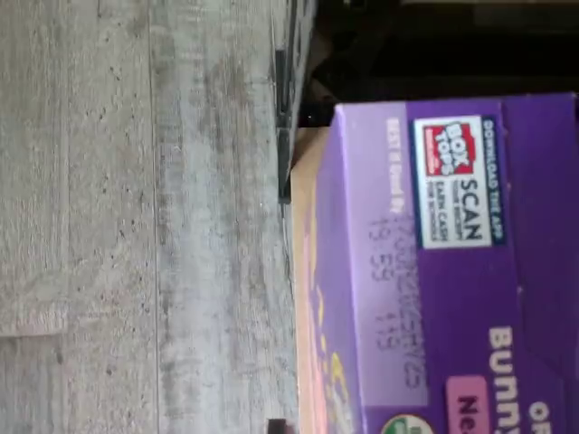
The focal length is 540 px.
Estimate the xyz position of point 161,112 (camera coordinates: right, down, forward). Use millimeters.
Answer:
(-94, -79, 380)

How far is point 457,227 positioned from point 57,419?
0.333 m

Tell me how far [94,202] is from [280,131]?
0.135m

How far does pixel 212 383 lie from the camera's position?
0.361 meters

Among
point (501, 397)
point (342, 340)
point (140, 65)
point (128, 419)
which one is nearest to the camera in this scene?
point (501, 397)

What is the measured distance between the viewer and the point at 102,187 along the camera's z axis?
0.371 m

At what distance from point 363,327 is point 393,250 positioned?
1.5cm

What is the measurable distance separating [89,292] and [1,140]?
0.119 meters

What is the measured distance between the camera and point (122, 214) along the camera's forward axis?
370mm

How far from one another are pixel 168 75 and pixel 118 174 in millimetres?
78

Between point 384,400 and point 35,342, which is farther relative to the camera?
point 35,342

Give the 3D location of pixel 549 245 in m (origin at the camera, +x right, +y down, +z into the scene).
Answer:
(0.047, 0.003, 0.102)

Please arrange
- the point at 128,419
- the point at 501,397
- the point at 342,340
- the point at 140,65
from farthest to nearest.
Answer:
1. the point at 140,65
2. the point at 128,419
3. the point at 342,340
4. the point at 501,397

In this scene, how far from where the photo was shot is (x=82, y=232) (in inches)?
14.43

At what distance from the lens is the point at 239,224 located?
376mm

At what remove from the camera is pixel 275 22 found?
39.4 centimetres

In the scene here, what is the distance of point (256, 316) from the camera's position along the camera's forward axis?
1.211 ft

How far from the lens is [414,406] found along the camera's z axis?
0.321 feet

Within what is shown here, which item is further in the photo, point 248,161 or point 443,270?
point 248,161

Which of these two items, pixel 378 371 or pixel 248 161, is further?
pixel 248 161

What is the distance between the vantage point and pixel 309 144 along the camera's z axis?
30.8 cm

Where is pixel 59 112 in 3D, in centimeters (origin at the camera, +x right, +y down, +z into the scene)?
(-16.3, -7.8, 37.5)

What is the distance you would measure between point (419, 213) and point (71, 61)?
0.349 meters
